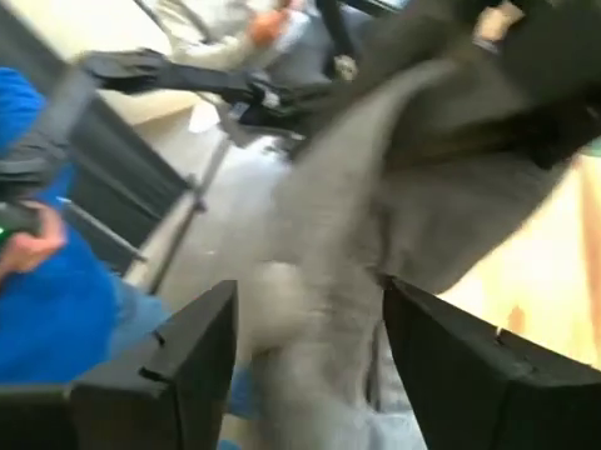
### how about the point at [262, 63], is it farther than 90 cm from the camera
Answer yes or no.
yes

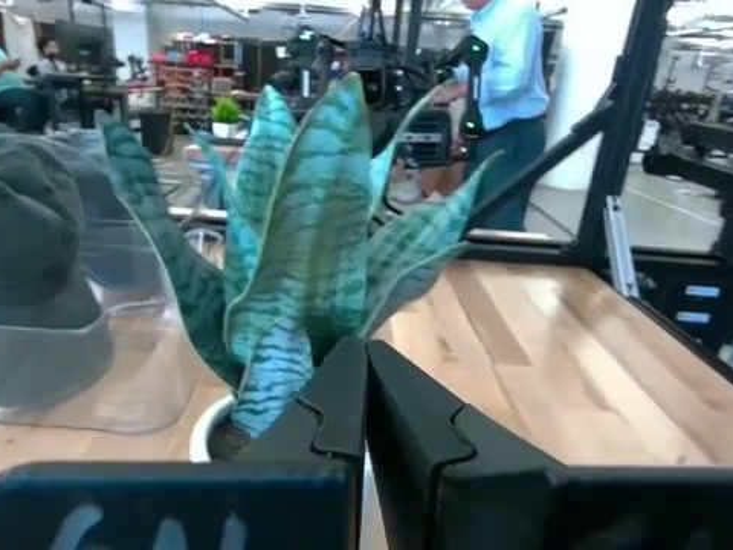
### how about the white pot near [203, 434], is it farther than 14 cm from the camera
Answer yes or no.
yes

